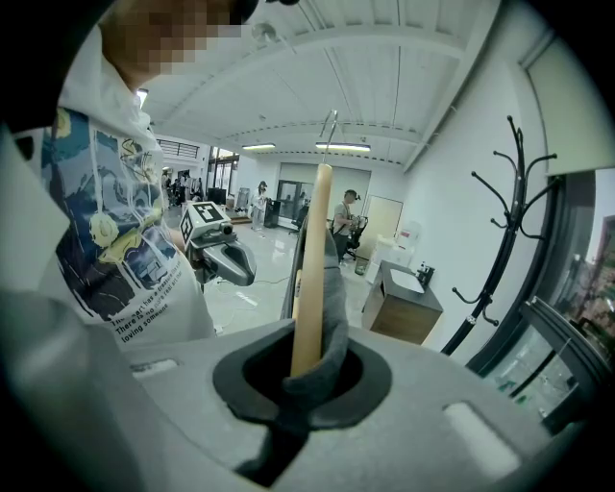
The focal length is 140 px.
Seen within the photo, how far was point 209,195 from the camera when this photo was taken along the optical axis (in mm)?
3655

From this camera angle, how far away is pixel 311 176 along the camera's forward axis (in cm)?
459.9

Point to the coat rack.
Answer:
(507,229)

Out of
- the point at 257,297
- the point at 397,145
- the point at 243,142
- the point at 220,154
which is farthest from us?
the point at 220,154

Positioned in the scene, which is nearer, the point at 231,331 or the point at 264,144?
the point at 231,331

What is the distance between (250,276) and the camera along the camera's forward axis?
0.280 metres

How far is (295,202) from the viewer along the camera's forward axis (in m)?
4.995

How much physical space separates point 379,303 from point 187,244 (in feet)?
4.093

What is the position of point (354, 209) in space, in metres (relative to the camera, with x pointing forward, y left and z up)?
(4.267, -1.400, 1.093)

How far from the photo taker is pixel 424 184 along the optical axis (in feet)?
6.597

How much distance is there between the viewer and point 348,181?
4.204 meters

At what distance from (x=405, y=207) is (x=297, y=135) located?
3245 mm

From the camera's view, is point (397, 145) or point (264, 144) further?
point (264, 144)

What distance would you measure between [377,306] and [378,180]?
3.955m

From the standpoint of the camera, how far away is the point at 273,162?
16.188 ft

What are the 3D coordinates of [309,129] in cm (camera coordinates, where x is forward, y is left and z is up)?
(270.1, -3.1, 257.5)

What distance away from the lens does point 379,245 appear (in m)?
2.666

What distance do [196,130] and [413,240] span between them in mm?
5899
